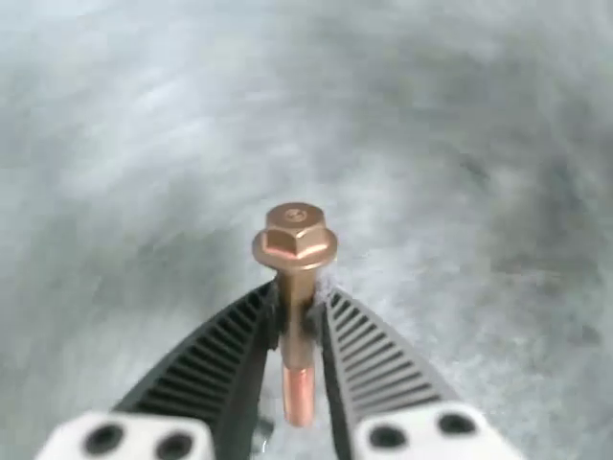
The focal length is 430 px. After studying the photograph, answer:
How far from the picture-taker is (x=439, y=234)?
16.2cm

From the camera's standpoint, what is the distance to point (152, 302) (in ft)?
0.61

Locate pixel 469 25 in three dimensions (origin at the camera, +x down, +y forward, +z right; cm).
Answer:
(-6.6, 13.9, 5.2)

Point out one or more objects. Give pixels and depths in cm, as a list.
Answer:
- copper-coloured bolt [295,241]: 11.3 cm

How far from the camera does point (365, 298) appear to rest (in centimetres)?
17.3

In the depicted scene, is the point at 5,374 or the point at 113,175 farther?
the point at 5,374

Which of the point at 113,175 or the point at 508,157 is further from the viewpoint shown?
the point at 113,175

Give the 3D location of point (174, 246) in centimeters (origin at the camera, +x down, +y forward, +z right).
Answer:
(0.6, 17.9, -5.4)

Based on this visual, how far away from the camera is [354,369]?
0.09 meters

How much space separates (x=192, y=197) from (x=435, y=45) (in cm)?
10.4

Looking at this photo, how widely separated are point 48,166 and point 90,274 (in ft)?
0.16

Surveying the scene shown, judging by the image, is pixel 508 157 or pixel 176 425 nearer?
pixel 176 425

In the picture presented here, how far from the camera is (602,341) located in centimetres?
16.2

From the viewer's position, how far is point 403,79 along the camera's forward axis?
0.485 feet

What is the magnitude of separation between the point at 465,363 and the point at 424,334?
0.79 inches

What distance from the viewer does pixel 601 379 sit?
6.53 inches

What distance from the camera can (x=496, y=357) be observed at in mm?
171

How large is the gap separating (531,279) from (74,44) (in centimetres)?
19.0
